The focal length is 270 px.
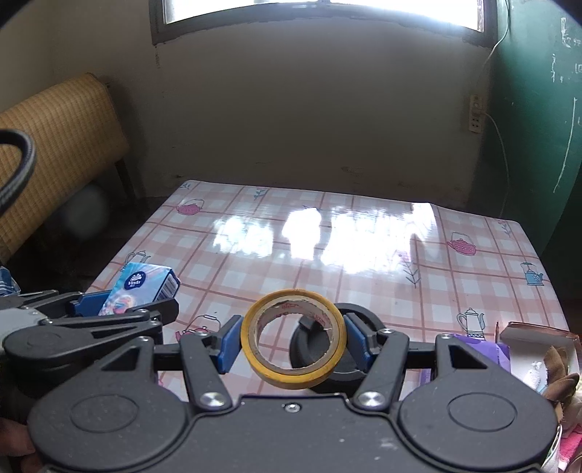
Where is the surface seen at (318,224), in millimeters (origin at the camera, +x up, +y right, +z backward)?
(60, 48, -510)

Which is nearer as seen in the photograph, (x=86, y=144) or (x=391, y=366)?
(x=391, y=366)

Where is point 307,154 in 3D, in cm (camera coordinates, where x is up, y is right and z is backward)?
(42.7, 6.0, -108.9)

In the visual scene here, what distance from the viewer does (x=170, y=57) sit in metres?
0.82

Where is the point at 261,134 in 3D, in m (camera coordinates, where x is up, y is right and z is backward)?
(0.508, -0.131, -1.049)

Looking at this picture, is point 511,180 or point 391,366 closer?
point 391,366

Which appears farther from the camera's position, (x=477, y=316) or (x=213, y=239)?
(x=213, y=239)

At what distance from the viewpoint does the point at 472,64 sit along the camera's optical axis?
682 mm

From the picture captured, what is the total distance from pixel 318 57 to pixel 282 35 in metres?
0.17

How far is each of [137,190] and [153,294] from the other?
55.22 inches

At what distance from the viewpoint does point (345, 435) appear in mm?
45

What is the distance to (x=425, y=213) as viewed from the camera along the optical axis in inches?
20.58

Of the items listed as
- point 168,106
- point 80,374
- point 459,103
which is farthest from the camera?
point 168,106

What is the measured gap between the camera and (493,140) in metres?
0.80

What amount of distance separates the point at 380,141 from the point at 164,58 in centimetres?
98.6

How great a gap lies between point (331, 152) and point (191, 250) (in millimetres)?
812

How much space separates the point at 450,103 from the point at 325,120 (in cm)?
52.7

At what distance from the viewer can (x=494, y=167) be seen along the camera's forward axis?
2.717ft

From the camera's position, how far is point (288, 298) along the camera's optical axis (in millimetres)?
142

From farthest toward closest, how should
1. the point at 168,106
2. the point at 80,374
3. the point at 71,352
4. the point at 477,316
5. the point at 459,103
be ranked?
the point at 168,106 → the point at 459,103 → the point at 477,316 → the point at 71,352 → the point at 80,374

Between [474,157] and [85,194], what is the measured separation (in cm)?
192.0

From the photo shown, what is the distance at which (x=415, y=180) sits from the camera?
109.1cm

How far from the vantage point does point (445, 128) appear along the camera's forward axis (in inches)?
35.32
